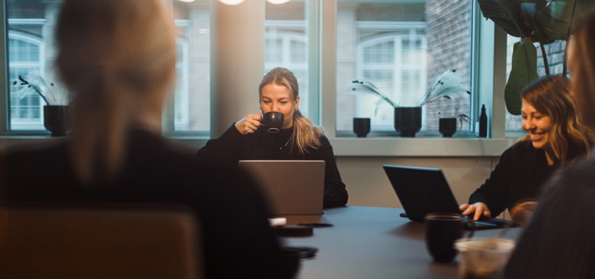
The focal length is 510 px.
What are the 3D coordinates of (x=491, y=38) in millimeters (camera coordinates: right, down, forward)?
(1514, -789, 3961)

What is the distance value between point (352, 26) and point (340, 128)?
2.69 feet

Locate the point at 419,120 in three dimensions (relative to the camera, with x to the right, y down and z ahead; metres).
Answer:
(0.94, -0.15, 3.92)

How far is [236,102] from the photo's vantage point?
360 centimetres

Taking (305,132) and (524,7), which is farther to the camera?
(524,7)

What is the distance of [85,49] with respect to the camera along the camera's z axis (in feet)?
2.49

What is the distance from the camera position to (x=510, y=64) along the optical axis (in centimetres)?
397

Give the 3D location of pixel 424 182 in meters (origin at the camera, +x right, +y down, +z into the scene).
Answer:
(0.41, 0.14, 1.65)

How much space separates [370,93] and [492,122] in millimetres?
977

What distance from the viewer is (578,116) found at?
1134mm

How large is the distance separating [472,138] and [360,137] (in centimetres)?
88

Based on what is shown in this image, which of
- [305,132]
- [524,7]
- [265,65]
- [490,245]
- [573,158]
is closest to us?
[490,245]

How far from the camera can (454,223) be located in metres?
1.22

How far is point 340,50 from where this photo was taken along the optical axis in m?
4.02

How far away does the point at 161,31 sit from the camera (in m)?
0.81

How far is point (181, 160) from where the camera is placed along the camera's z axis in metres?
0.77

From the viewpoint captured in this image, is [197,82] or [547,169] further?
[197,82]

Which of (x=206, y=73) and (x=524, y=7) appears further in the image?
(x=206, y=73)

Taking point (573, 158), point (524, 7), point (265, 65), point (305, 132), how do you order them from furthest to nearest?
point (265, 65)
point (524, 7)
point (305, 132)
point (573, 158)

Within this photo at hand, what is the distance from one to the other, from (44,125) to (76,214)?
11.8 ft

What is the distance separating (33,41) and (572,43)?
419cm

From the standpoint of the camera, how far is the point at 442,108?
161 inches

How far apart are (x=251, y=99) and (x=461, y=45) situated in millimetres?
1810
